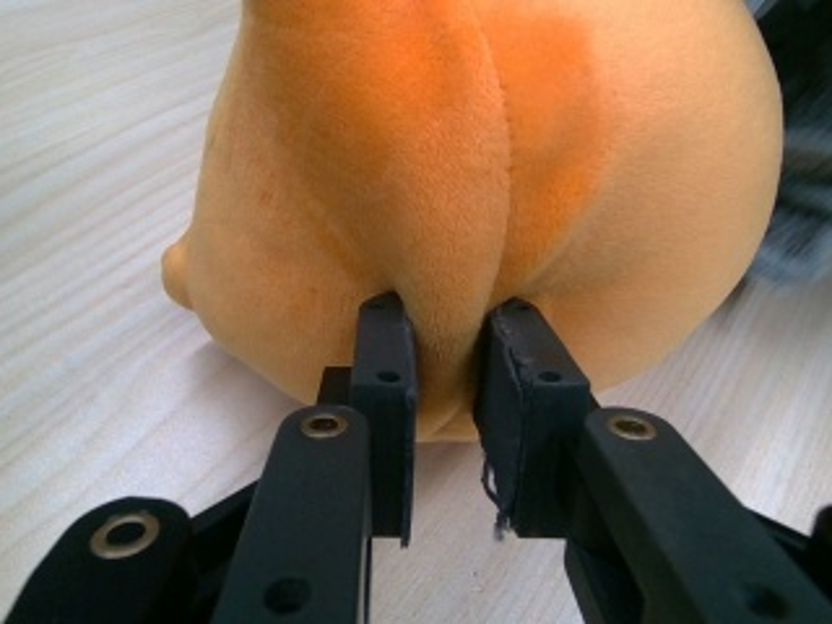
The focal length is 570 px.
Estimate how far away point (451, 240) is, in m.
0.09
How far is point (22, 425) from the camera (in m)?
0.15
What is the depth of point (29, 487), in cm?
13.9
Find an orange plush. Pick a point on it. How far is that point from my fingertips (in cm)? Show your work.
Where the fingertips would meet: at (443, 349), depth ≈ 11.4 cm
Orange plush: at (477, 152), depth ≈ 8.2 cm
Ahead = object depth - fingertip depth = 8.2 - 11.4 = -3.2 cm
Right of the fingertips ≈ 0.2 cm
Down from the fingertips ≈ -3.1 cm
Total distance = √(ahead² + right² + down²) = √((-3.2)² + 0.2² + (-3.1)²) = 4.5 cm
